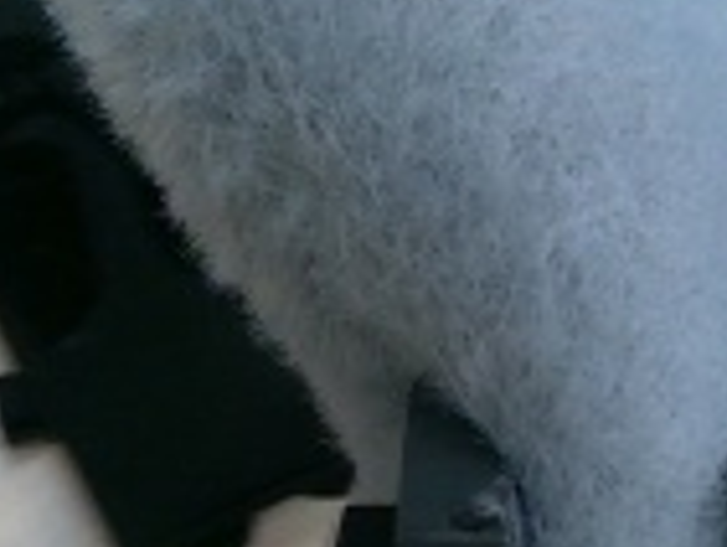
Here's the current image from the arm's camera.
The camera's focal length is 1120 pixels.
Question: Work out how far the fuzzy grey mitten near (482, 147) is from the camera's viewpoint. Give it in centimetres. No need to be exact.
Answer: 9

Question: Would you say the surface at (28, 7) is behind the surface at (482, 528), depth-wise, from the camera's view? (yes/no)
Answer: yes

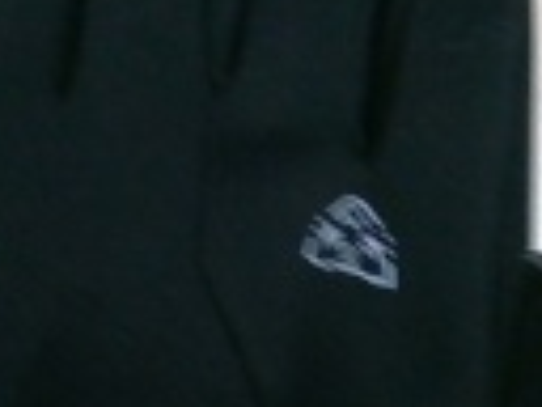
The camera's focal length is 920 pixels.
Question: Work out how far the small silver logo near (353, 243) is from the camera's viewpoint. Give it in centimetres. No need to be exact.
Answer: 17

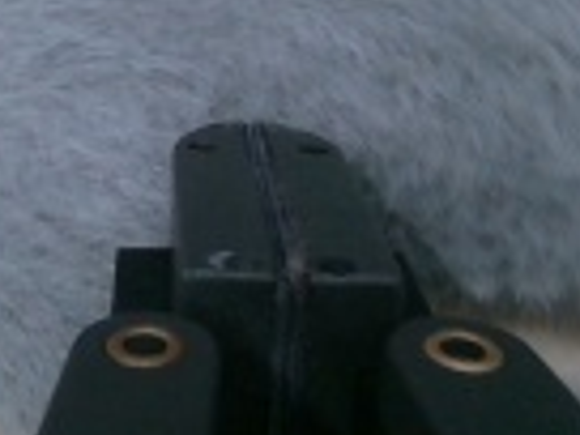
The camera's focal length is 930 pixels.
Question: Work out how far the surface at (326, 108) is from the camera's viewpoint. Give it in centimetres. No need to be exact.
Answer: 12

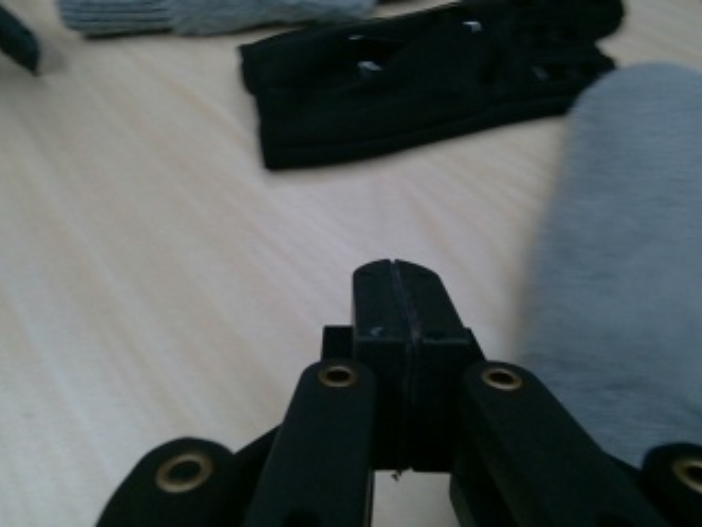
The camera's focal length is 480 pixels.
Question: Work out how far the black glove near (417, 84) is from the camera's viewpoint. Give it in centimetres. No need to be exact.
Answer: 22

